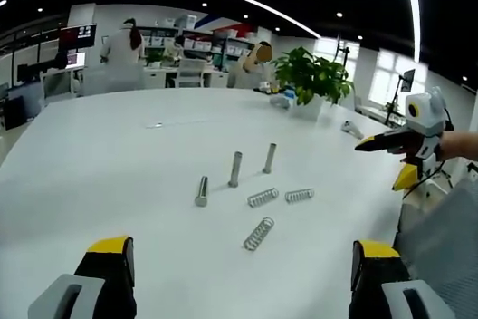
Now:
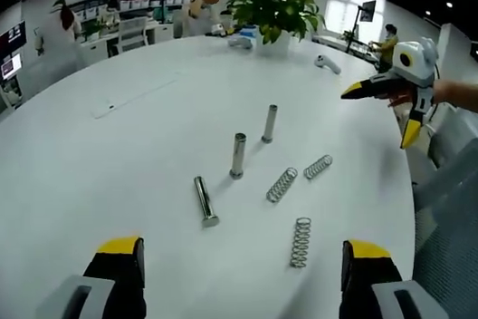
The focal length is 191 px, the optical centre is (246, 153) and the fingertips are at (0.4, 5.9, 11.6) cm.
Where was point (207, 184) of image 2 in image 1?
[209, 183]
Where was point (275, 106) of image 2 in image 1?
[275, 144]
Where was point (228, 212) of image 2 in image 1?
[216, 204]
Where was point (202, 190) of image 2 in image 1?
[203, 184]
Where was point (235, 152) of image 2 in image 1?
[234, 168]
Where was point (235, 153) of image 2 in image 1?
[234, 168]
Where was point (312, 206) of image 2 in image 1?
[282, 218]
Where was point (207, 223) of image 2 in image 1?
[198, 201]
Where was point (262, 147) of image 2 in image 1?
[261, 175]
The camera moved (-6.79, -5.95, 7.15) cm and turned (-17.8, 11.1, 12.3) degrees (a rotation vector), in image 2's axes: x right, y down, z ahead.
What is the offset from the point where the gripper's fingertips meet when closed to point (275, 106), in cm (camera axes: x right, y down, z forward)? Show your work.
Match in image 1: (275, 144)
Lens distortion: small
Without the rotation = (275, 144) rotated by (17.8, -11.1, -12.3) degrees = (229, 80)
Disparity in x = 229 - 275 = -46 px
Pixels from centre = 229 - 246 = -17 px
Depth = (focal length * move right - pixels from centre * move ahead) / disparity = (191 * (-6.79) - (-17) * 7.15) / (-46) = (-1296.89 - (-121.55)) / (-46) = -1175.34 / (-46) = 25.6 cm
Right of the camera ~ 4.0 cm
Down from the camera ~ -6.6 cm
From the fingertips = (right, down, depth) - fingertips = (4.0, -6.6, 25.6) - (0.4, 5.9, 11.6) = (3.6, -12.5, 14.0) cm
Is that point where the fingertips would close? no
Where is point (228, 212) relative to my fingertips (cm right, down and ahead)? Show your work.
Match in image 1: (216, 204)
Lens distortion: small
Without the rotation = (216, 204) rotated by (17.8, -11.1, -12.3) degrees = (184, 154)
Disparity in y = 154 - 212 = -58 px
Pixels from centre = 154 - 153 = 1 px
Depth = (focal length * move down - pixels from centre * move ahead) / disparity = (191 * (-5.95) - 1 * 7.15) / (-58) = (-1136.45 - 7.15) / (-58) = -1143.6 / (-58) = 19.7 cm
Right of the camera ~ -1.9 cm
Down from the camera ~ 6.3 cm
From the fingertips = (right, down, depth) - fingertips = (-1.9, 6.3, 19.7) - (0.4, 5.9, 11.6) = (-2.3, 0.4, 8.1) cm
Is that point where the fingertips would close? no
